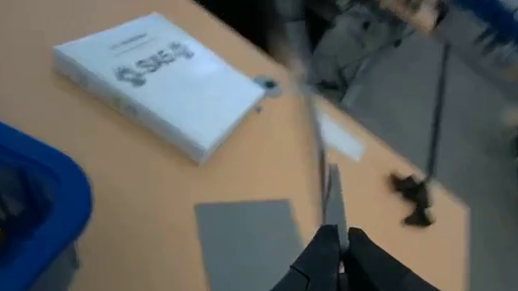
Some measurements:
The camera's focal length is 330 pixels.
[request] Is the white box at (x=139, y=63) skinnier than 0.57 metres? Return a boolean.
[reply] True
[request] Camera stays still; the white box at (x=139, y=63) moves. Right or left to be horizontally centred?
[reply] right
